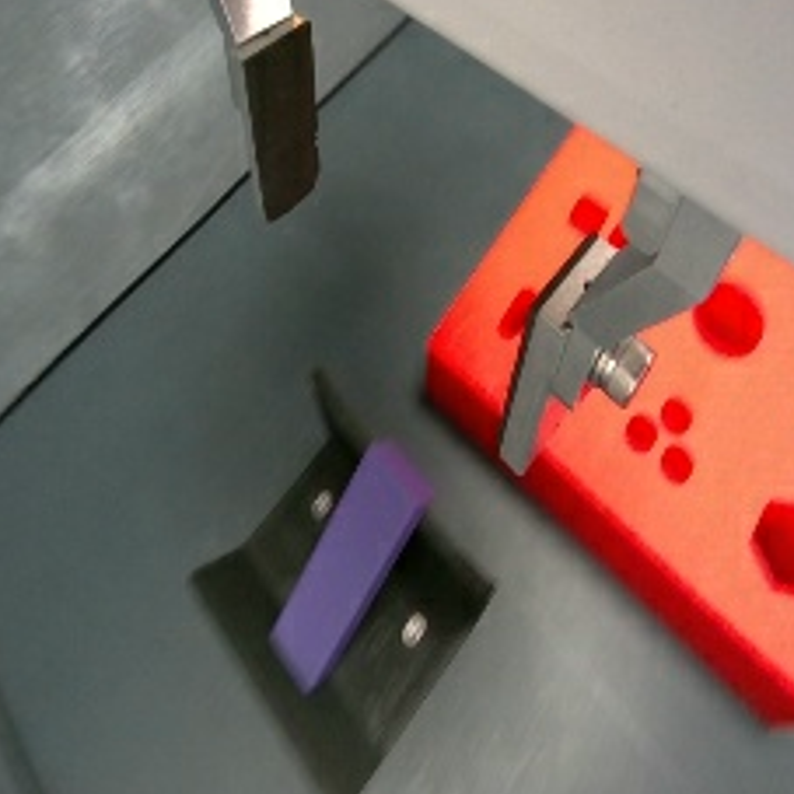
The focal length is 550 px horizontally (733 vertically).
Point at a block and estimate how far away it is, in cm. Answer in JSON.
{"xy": [386, 501], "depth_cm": 25.5}
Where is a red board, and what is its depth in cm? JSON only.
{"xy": [704, 498], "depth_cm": 26.9}
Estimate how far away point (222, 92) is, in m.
0.399
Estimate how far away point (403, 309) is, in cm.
37.4
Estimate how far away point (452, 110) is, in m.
0.425
